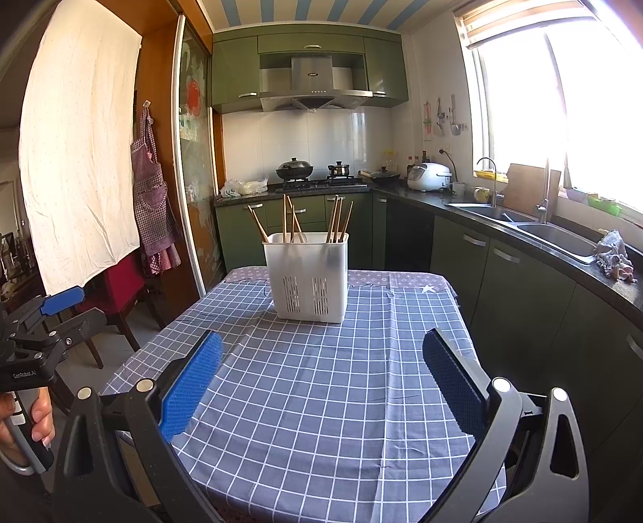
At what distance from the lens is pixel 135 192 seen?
1078 mm

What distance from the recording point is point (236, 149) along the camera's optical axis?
2103mm

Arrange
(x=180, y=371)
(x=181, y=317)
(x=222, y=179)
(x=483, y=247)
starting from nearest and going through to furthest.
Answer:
1. (x=180, y=371)
2. (x=181, y=317)
3. (x=483, y=247)
4. (x=222, y=179)

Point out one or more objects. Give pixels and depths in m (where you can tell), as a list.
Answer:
- red chair (117, 285): 1.018 m
- sink (535, 225)

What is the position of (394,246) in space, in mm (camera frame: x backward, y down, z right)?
(-1666, -133, 523)

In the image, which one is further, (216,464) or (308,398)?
(308,398)

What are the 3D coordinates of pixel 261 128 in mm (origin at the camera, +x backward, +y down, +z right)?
(-2070, -1311, -556)

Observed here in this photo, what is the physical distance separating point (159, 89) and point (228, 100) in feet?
2.520

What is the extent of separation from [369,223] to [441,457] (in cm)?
195.2

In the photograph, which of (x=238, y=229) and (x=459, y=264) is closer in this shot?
(x=459, y=264)

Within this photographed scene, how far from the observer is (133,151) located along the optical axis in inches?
40.18

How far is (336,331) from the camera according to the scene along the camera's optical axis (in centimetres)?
43.2

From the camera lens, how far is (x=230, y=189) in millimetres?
1957

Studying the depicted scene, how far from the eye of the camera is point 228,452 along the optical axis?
21.5 centimetres

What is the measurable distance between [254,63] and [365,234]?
70.72 inches

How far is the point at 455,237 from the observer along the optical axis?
979 millimetres

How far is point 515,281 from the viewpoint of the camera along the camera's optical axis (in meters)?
0.644

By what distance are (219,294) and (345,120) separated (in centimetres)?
225.2
